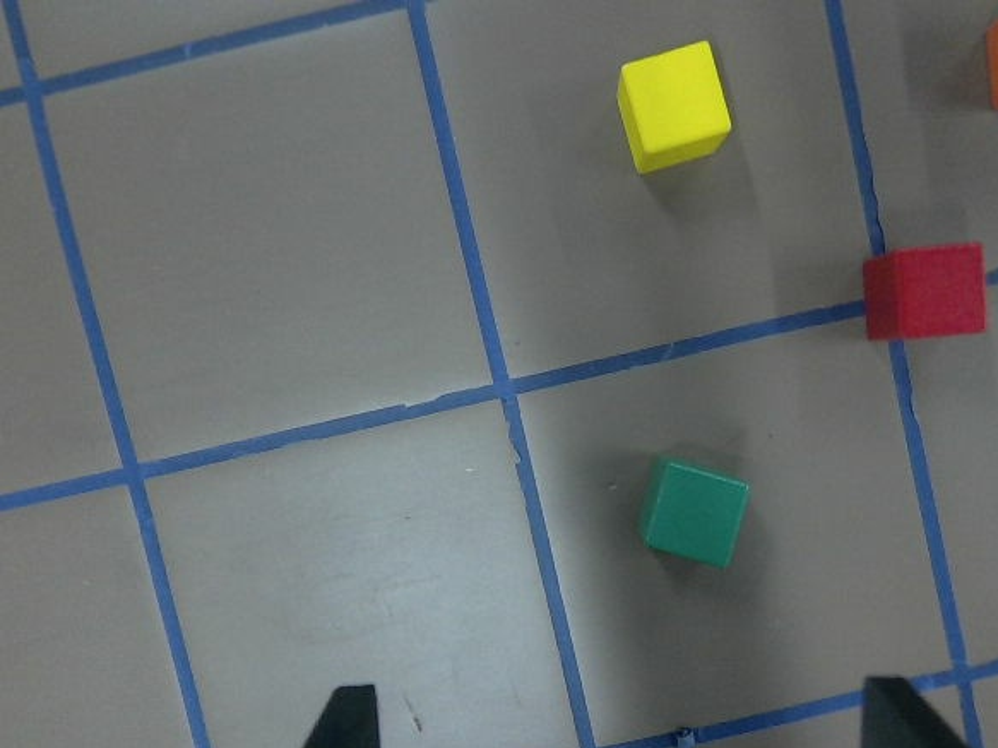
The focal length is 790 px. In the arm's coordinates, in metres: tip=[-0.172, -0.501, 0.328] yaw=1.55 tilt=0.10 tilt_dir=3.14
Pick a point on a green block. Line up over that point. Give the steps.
Green block: pixel (694, 509)
Where the gripper would land: (578, 499)
Offset right in the picture ≈ 0.063 m
Offset up in the picture ≈ 0.000 m
Picture right, in the arm's axes = (cos(yaw), sin(yaw)) = (cos(1.55), sin(1.55)) = (0.021, 1.000)
Picture up, in the arm's axes = (-sin(yaw), cos(yaw)) = (-1.000, 0.021)
Move = offset right × picture right + offset up × picture up = 0.063 × (0.021, 1.000) + 0.000 × (-1.000, 0.021) = (0.001, 0.063) m
Goal = tip + move = (-0.172, -0.501) + (0.001, 0.063) = (-0.171, -0.438) m
Distance to move = √(0.001² + 0.063²) = 0.063 m
Already lined up (within 0.02 m)? 0.063 ≥ 0.02, so no
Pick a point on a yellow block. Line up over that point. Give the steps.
Yellow block: pixel (675, 112)
Where the gripper would land: (578, 499)
Offset right in the picture ≈ 0.055 m
Offset up in the picture ≈ 0.216 m
Picture right, in the arm's axes = (cos(yaw), sin(yaw)) = (cos(1.55), sin(1.55)) = (0.021, 1.000)
Picture up, in the arm's axes = (-sin(yaw), cos(yaw)) = (-1.000, 0.021)
Move = offset right × picture right + offset up × picture up = 0.055 × (0.021, 1.000) + 0.216 × (-1.000, 0.021) = (-0.215, 0.060) m
Goal = tip + move = (-0.172, -0.501) + (-0.215, 0.060) = (-0.387, -0.441) m
Distance to move = √((-0.215)² + 0.060²) = 0.223 m
Already lined up (within 0.02 m)? 0.223 ≥ 0.02, so no
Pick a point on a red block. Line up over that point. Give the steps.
Red block: pixel (921, 291)
Where the gripper would land: (578, 499)
Offset right in the picture ≈ 0.188 m
Offset up in the picture ≈ 0.118 m
Picture right, in the arm's axes = (cos(yaw), sin(yaw)) = (cos(1.55), sin(1.55)) = (0.021, 1.000)
Picture up, in the arm's axes = (-sin(yaw), cos(yaw)) = (-1.000, 0.021)
Move = offset right × picture right + offset up × picture up = 0.188 × (0.021, 1.000) + 0.118 × (-1.000, 0.021) = (-0.114, 0.190) m
Goal = tip + move = (-0.172, -0.501) + (-0.114, 0.190) = (-0.286, -0.311) m
Distance to move = √((-0.114)² + 0.190²) = 0.222 m
Already lined up (within 0.02 m)? 0.222 ≥ 0.02, so no
